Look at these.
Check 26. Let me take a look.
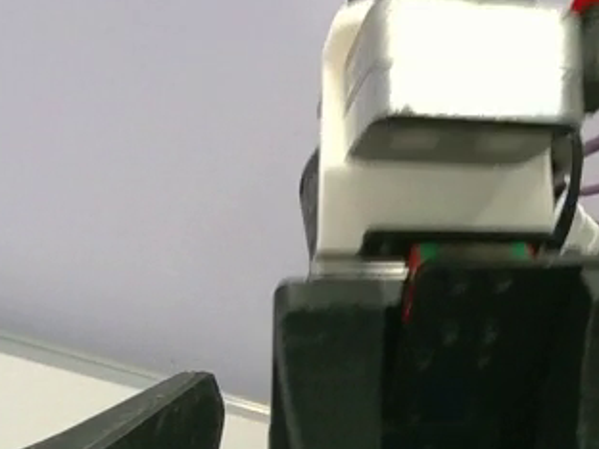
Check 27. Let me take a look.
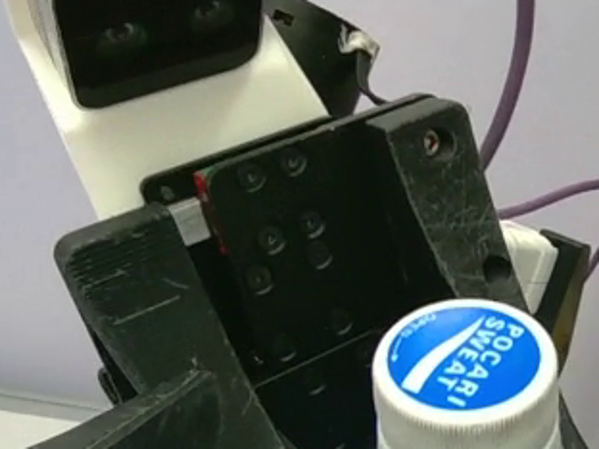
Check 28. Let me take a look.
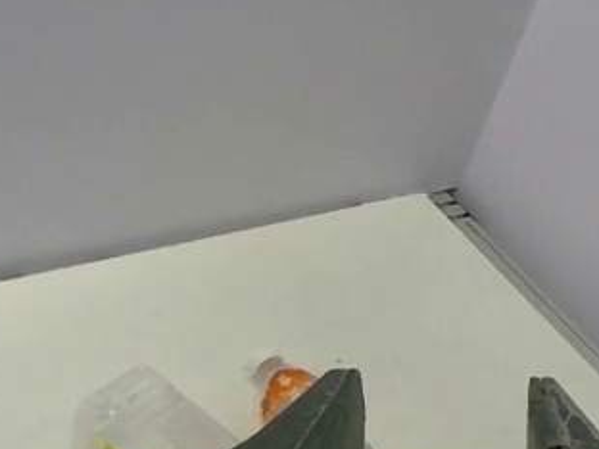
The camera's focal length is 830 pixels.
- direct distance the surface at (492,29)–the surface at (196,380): 566 mm.
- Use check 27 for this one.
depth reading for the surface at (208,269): 195 mm.
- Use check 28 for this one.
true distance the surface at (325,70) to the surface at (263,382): 349 mm.
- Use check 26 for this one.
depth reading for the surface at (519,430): 211 mm.
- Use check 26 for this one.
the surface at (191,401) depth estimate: 140 mm.
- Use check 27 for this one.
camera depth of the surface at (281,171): 191 mm.
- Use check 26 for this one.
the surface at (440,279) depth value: 185 mm.
